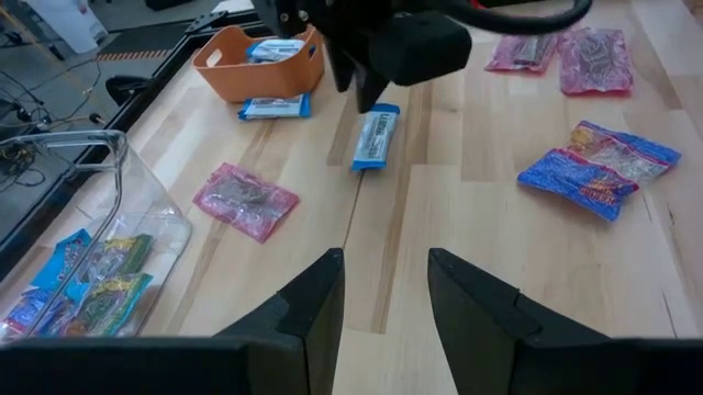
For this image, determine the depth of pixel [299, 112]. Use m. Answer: 0.406 m
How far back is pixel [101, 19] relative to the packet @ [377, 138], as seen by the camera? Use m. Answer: 3.343 m
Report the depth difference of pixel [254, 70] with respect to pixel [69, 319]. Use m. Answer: 0.123 m
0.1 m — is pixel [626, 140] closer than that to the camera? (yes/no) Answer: no
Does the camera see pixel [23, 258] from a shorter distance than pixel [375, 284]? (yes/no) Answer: no
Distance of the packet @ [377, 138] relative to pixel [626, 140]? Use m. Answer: 0.205 m
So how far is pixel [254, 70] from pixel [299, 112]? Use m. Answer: 0.070 m
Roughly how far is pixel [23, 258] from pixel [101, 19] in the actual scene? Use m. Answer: 4.481 m
